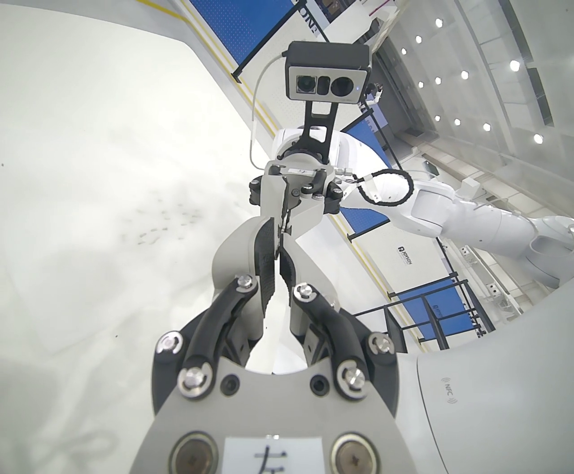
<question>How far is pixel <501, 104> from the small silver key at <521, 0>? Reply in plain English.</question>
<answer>I don't see any small silver key in this image.</answer>
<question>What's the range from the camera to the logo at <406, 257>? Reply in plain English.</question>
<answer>It's 379 cm away.</answer>
